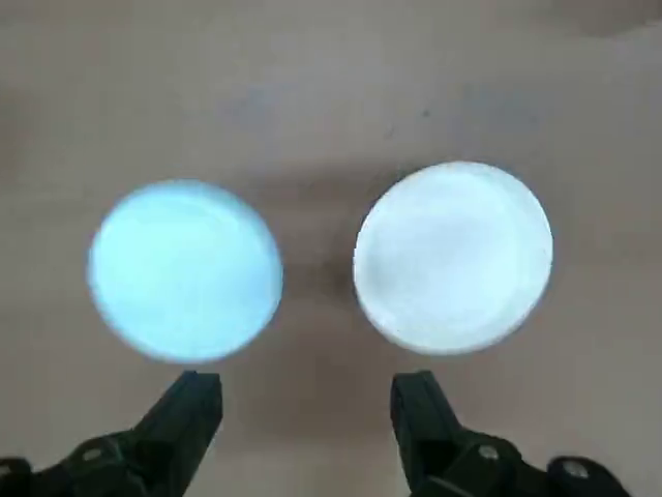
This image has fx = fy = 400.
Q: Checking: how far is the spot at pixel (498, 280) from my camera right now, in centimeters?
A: 37.9
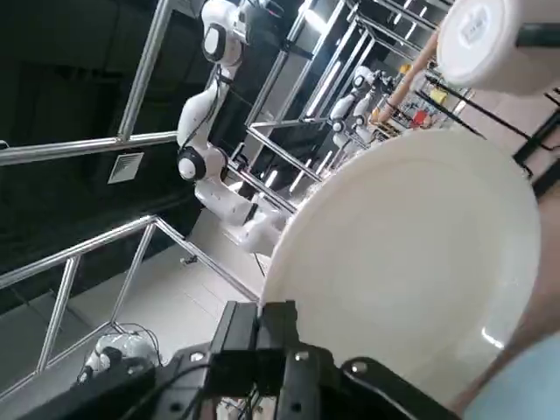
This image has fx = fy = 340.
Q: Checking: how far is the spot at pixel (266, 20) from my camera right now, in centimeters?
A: 98.8
